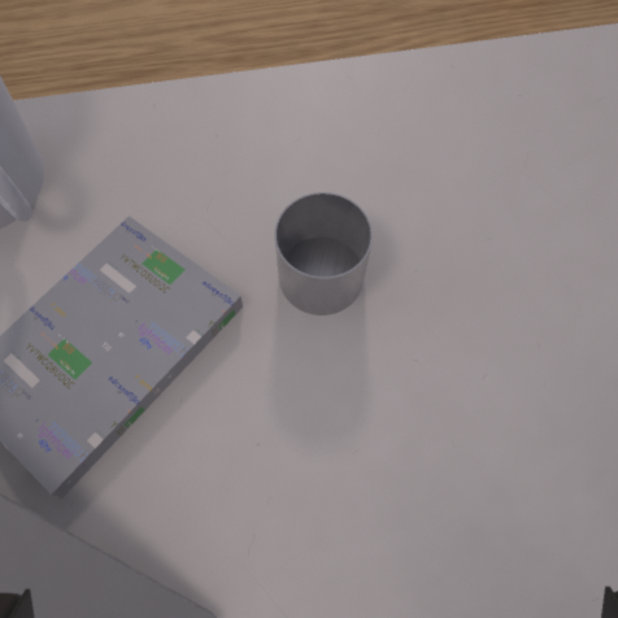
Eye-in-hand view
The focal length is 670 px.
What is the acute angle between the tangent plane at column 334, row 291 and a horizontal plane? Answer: 89°
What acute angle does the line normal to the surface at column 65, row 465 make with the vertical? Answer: 9°
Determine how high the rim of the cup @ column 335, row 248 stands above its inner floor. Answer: 53 millimeters
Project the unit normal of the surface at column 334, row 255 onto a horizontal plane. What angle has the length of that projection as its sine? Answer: 0°
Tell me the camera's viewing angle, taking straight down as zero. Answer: 23°
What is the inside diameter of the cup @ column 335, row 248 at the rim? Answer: 55 millimeters
